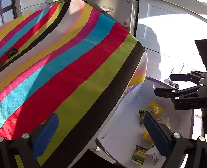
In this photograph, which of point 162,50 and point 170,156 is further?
point 162,50

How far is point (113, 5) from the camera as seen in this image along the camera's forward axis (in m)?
0.329

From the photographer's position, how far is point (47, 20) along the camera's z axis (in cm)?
39.3

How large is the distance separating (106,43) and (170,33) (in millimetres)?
287

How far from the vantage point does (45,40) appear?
34.6cm

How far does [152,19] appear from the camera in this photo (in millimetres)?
346

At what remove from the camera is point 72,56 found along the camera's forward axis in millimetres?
262

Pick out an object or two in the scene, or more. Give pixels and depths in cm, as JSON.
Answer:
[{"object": "striped tabletop", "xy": [61, 74], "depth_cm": 20.8}]

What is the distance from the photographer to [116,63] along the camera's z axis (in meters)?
0.238

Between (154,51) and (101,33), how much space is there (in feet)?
0.857

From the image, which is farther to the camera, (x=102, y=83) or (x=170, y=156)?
(x=102, y=83)

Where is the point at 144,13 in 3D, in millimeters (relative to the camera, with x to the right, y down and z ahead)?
(174, -302, 347)

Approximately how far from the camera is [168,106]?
378 millimetres

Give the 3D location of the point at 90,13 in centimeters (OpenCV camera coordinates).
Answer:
(-4.9, -28.1, 34.6)

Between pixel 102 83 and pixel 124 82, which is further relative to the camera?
pixel 124 82

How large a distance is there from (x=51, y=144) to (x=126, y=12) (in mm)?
447

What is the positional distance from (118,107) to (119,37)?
0.781 ft

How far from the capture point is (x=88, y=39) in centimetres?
34.2
